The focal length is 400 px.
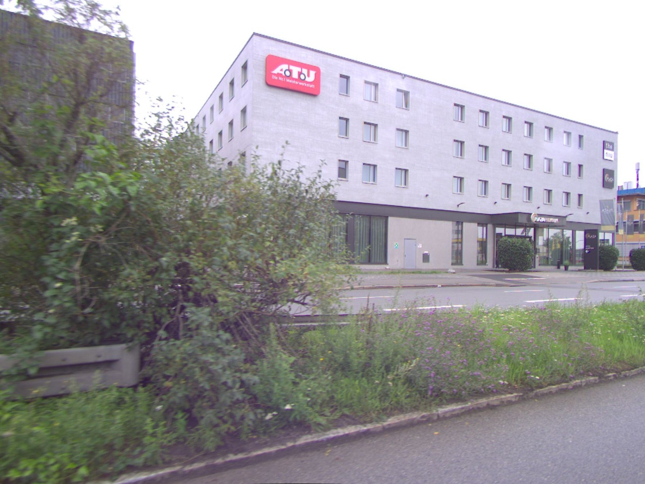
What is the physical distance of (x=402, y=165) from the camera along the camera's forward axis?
33.1 metres

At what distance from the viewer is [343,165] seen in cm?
3068

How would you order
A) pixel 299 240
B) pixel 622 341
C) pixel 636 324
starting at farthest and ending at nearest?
pixel 636 324, pixel 622 341, pixel 299 240

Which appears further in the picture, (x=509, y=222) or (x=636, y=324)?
(x=509, y=222)

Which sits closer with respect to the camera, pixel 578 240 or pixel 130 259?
pixel 130 259

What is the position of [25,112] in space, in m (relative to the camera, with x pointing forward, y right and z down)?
(3.22, -2.50, -1.05)

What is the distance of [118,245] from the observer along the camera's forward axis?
2.96 m

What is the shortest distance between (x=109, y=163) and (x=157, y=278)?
1.01 meters

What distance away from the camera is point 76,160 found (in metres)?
3.35

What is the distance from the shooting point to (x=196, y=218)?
3.46m

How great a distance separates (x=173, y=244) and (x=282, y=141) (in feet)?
4.90

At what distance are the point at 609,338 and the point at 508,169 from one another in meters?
37.9

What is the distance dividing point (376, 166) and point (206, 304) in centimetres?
2969

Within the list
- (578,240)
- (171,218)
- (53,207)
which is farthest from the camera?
(578,240)

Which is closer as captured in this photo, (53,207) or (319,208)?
(53,207)

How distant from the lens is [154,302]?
10.1 ft

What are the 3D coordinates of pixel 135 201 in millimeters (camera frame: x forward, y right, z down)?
(2838, -1373, -283)

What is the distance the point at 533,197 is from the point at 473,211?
8826mm

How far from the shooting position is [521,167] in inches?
1604

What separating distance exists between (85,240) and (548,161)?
158 feet

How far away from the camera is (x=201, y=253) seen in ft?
11.5

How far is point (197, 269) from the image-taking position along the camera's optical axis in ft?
10.7

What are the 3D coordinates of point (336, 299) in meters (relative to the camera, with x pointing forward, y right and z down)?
(3.65, 0.12, 0.50)
